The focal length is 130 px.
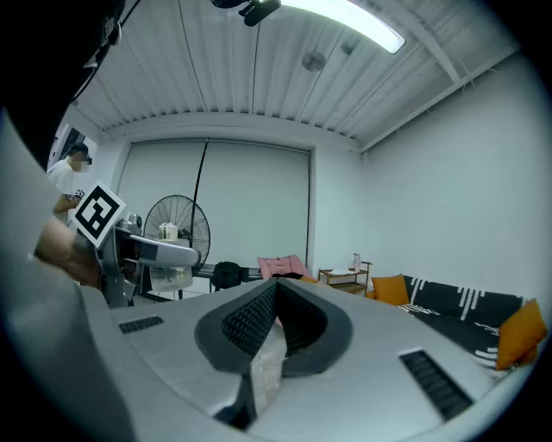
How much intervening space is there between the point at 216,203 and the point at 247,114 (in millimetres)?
1532

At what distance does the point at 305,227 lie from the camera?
2068 mm

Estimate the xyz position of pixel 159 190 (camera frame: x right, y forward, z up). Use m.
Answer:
(-1.985, 1.688, 0.398)

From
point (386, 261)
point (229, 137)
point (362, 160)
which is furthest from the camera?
point (362, 160)

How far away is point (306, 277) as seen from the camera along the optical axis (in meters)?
1.488

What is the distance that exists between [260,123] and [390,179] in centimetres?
229.2

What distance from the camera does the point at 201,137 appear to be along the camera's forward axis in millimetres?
1875

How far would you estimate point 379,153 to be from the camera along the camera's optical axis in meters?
1.888

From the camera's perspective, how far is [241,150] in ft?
6.612

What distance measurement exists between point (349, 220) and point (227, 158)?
2256 millimetres

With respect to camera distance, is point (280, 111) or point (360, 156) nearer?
point (280, 111)

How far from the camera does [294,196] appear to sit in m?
2.094

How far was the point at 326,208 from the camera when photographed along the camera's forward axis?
6.340ft

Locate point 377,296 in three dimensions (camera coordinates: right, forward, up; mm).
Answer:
(1050, 1062, -879)

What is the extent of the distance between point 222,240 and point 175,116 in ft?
7.597

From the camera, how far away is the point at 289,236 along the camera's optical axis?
6.564 ft

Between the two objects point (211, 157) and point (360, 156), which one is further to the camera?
point (360, 156)
